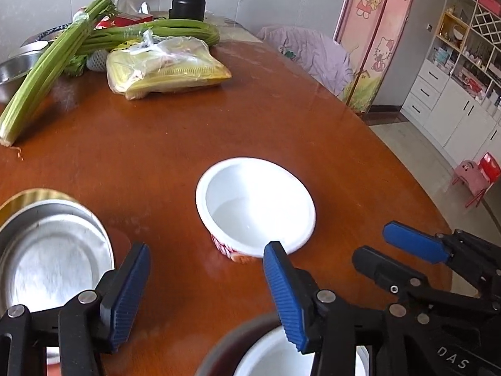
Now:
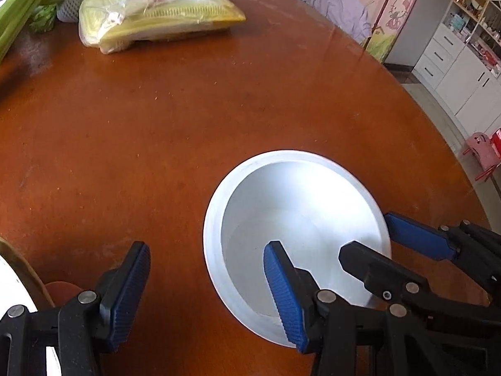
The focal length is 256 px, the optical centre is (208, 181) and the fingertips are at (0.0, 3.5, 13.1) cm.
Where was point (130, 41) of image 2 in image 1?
[147, 92]
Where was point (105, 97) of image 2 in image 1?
[131, 129]
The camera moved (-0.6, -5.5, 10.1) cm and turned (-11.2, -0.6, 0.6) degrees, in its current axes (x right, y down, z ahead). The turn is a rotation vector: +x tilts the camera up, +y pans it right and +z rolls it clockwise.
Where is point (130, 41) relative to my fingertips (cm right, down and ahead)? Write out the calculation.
Match in image 1: (147, 92)
Lens distortion: too large to triangulate
Depth by eye ≈ 26.5 cm
Right of the camera ≈ -9.5 cm
Down from the camera ≈ -16.9 cm
From the fingertips = (right, down, depth) - fingertips = (-9.5, -16.9, 26.5) - (0.0, 3.5, 13.1) = (-9.5, -20.4, 13.4) cm
Would closing now pinch that exact spot? no
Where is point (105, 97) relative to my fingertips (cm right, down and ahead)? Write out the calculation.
Match in image 1: (131, 129)
Lens distortion: too large to triangulate
Depth by eye ≈ 23.0 cm
Right of the camera ≈ -10.2 cm
Down from the camera ≈ -8.3 cm
From the fingertips = (right, down, depth) - fingertips = (-10.2, -8.3, 23.0) - (0.0, 3.5, 13.1) = (-10.2, -11.8, 9.9) cm
Would closing now pinch that exact spot? no
